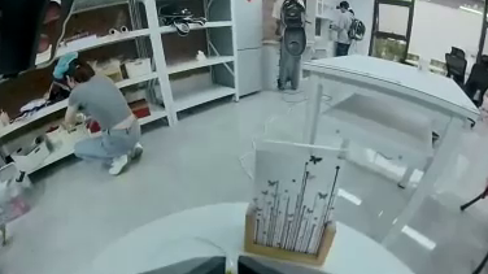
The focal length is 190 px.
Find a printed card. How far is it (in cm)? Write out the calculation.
Position in the image: (293, 200)
Opposite edges: (253, 193), (334, 203)
Size in pixels = √((334 − 253)² + (203 − 193)²) = 82 px
Actual size ≈ 8.9 cm
Depth = focal length × actual size ÷ size in pixels = 190 × 8.9 ÷ 82 = 20.6 cm
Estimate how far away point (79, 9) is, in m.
1.325
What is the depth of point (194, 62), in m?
1.956
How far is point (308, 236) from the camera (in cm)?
21.1
